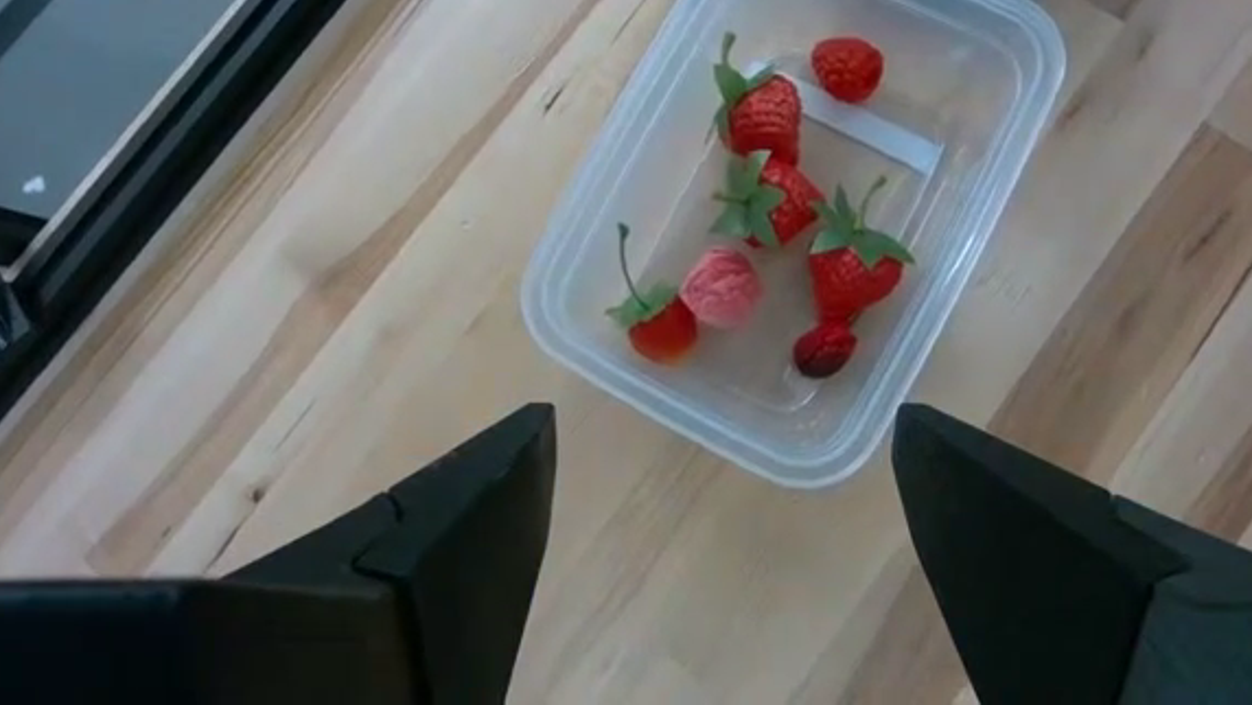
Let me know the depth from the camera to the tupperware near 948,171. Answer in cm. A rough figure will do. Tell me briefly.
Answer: Maybe 27 cm.
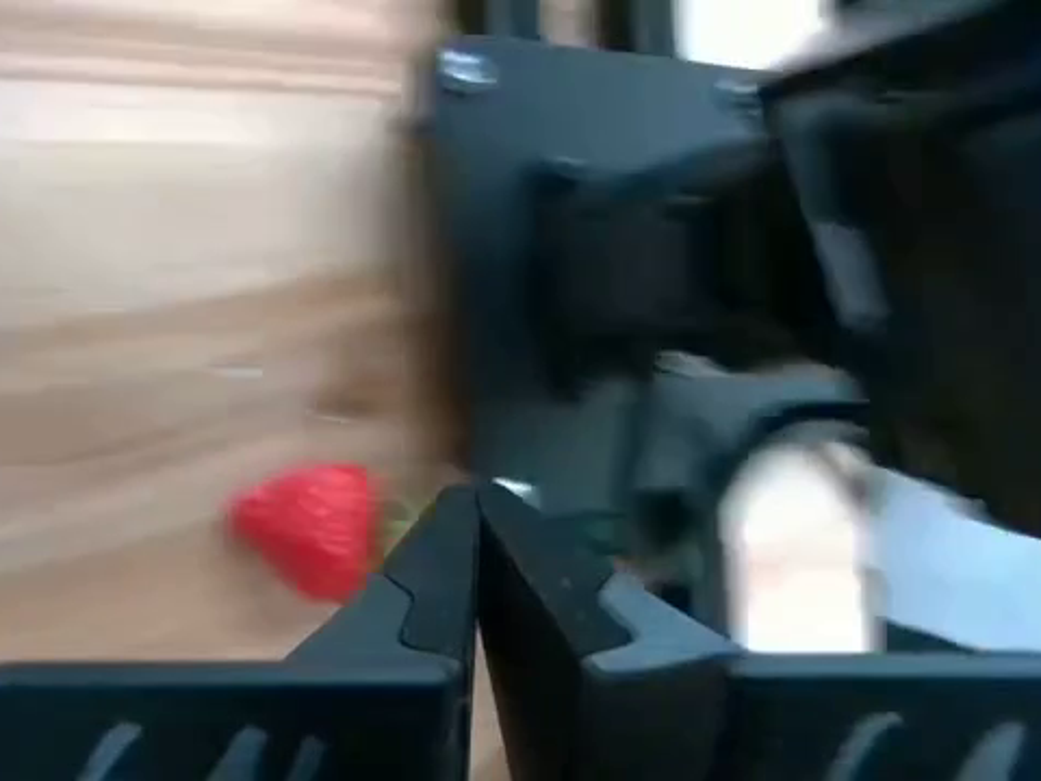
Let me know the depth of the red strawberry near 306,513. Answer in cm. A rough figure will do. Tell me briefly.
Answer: Maybe 16 cm.
